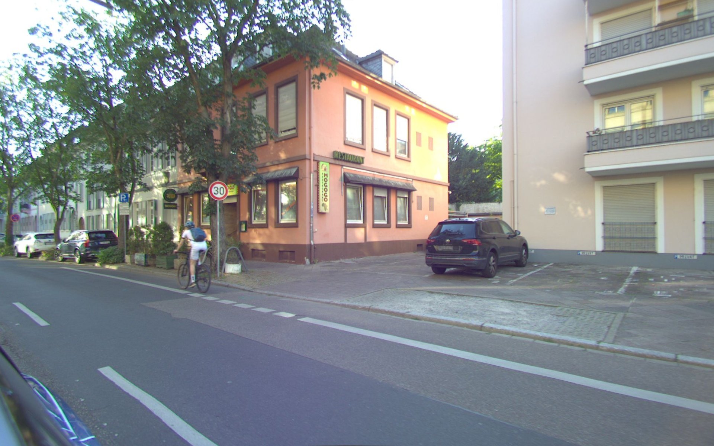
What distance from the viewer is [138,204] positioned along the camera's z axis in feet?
84.6

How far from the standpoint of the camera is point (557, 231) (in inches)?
512

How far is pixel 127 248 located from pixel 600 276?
18125 millimetres

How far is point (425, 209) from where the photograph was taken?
2164cm

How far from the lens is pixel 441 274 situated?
11215 mm

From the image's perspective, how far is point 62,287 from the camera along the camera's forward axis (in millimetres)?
10113

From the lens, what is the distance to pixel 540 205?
1338 centimetres

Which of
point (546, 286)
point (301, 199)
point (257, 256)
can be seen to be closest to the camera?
point (546, 286)

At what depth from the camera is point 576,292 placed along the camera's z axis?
7953mm

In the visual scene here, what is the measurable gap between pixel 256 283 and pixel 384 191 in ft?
31.3

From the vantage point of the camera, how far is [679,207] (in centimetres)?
1092

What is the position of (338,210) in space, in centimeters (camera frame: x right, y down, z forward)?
(-54, -47, 1595)

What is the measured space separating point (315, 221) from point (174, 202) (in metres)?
11.6

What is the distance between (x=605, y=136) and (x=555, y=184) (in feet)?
7.65

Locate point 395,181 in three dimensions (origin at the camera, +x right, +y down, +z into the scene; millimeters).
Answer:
(2281, -2012, 19123)

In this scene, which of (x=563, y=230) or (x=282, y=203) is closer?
(x=563, y=230)

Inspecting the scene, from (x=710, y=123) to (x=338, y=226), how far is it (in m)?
12.0

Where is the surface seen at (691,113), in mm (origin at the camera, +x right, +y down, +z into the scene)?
(9867, -3064, 10760)

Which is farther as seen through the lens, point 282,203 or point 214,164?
point 282,203

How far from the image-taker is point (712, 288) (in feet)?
25.5

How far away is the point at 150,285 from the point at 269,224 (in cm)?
595

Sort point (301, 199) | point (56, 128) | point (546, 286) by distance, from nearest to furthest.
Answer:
point (546, 286)
point (301, 199)
point (56, 128)
